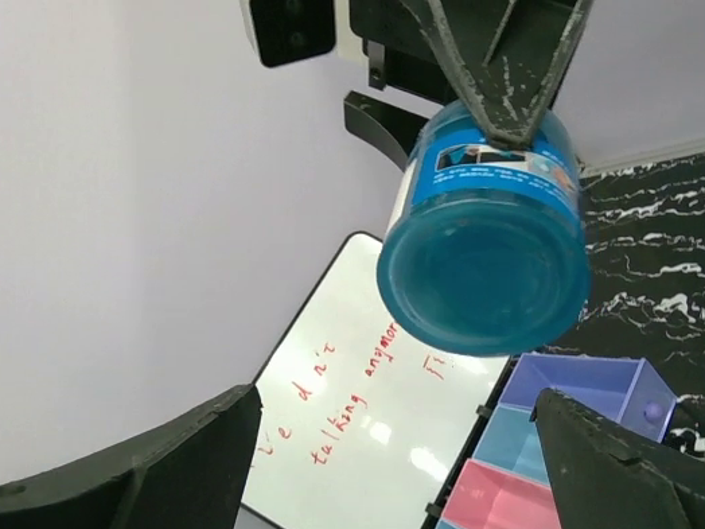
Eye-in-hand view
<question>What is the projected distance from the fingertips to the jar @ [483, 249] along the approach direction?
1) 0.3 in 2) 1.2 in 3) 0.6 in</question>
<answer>2</answer>
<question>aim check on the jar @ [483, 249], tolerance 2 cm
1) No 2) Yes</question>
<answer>1</answer>
